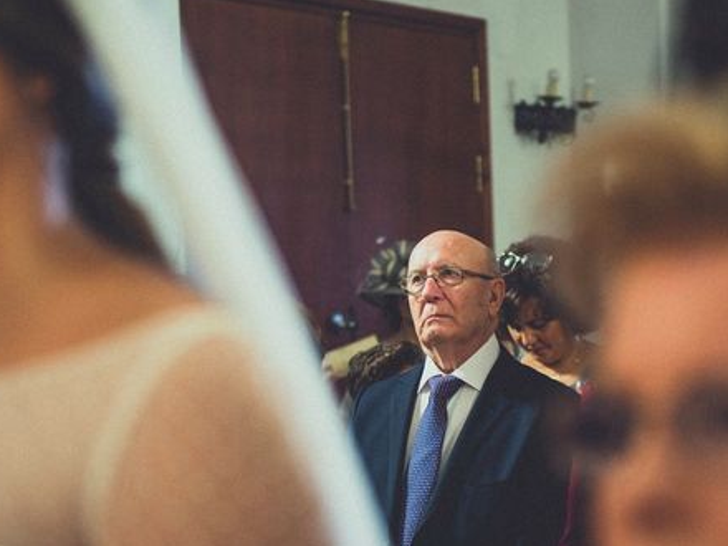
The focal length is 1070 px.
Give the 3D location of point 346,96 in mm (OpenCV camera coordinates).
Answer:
(-105, -1068, 6512)

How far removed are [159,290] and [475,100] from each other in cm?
644

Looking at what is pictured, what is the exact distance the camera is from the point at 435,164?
6.94m

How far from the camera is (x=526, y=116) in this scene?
715 centimetres

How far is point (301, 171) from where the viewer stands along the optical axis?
6.29 meters

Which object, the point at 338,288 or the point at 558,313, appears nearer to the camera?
the point at 558,313

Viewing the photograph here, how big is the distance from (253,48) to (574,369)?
12.0ft

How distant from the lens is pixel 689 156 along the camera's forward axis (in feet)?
1.83

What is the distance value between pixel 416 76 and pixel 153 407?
6.27 m

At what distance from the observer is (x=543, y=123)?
720cm

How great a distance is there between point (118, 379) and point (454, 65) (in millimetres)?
6445

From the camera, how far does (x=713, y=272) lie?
0.53 m

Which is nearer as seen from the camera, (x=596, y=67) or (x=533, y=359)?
(x=533, y=359)

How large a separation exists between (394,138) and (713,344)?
631 centimetres

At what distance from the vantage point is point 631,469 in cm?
54

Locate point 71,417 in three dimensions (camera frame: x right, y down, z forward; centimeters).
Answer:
(-20, 10, 74)

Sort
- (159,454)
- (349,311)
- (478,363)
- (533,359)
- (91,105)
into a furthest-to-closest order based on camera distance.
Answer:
(349,311) → (533,359) → (478,363) → (91,105) → (159,454)

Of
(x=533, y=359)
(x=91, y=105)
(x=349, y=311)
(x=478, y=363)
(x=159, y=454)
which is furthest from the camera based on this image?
(x=349, y=311)

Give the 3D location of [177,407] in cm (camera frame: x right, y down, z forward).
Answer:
(-13, 9, 73)

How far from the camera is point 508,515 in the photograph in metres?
2.20

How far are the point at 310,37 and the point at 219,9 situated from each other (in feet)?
2.09

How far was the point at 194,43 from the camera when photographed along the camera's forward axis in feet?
19.0
